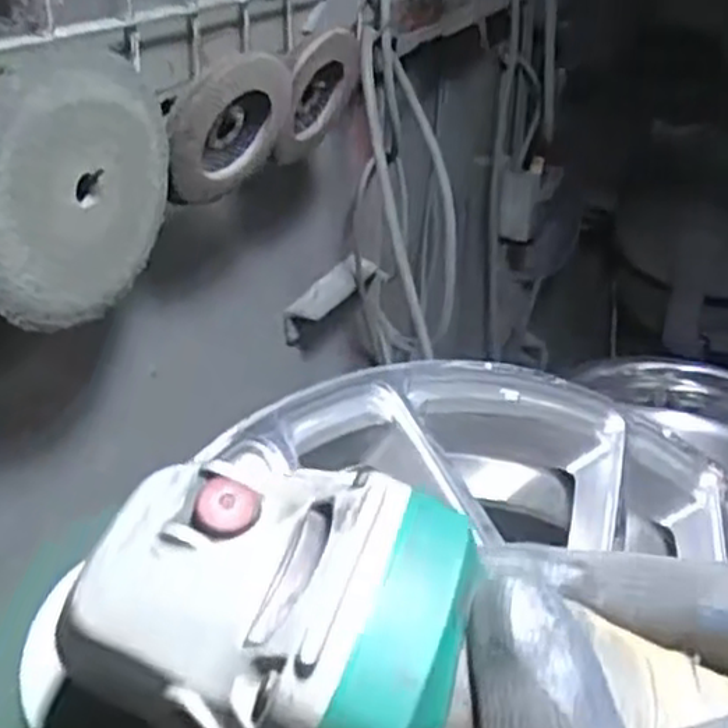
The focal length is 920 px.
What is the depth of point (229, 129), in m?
0.51
